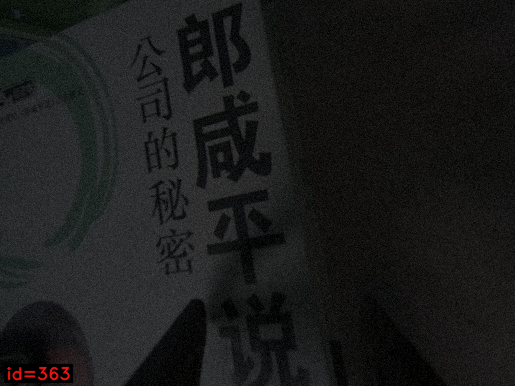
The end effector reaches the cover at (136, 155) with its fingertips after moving 2 inches to the left, 1 inch up and 2 inches forward.
